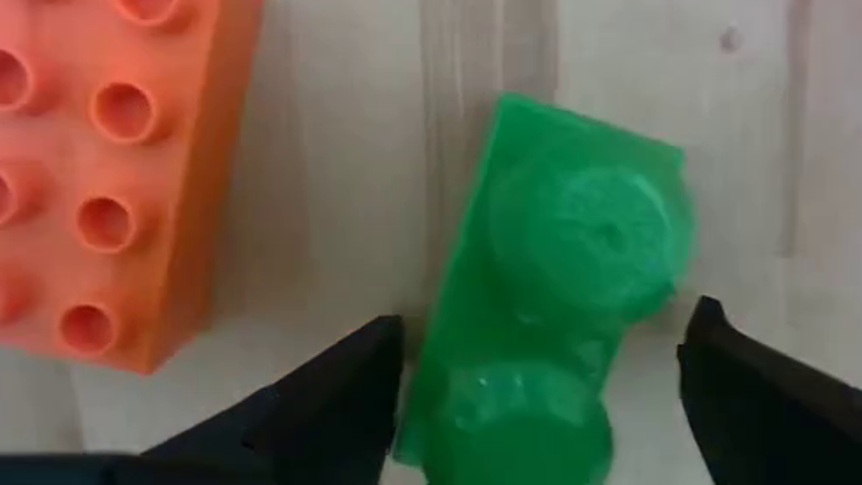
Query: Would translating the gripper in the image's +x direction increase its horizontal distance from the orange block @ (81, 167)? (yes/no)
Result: yes
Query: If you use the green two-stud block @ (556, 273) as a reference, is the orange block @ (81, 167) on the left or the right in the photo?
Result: left
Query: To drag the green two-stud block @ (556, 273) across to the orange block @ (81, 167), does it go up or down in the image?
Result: up
